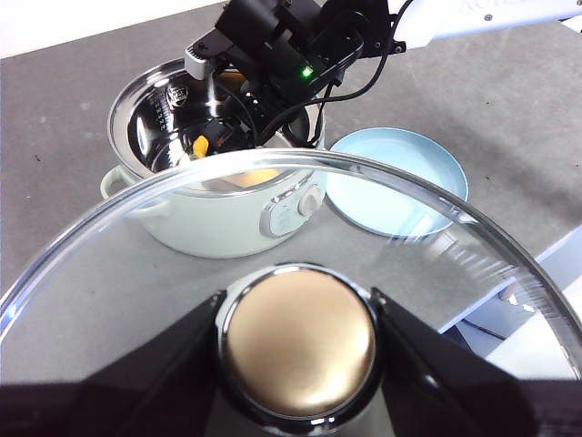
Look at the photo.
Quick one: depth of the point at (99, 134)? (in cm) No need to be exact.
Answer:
Close to 63 cm.
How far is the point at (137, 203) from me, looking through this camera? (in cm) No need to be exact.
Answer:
It's 17 cm away.
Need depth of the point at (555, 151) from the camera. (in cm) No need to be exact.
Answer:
It's about 65 cm away.
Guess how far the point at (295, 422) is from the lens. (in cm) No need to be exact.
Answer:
Depth: 9 cm.
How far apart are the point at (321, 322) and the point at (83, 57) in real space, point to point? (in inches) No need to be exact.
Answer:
Roughly 32 in.
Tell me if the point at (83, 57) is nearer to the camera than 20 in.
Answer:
no
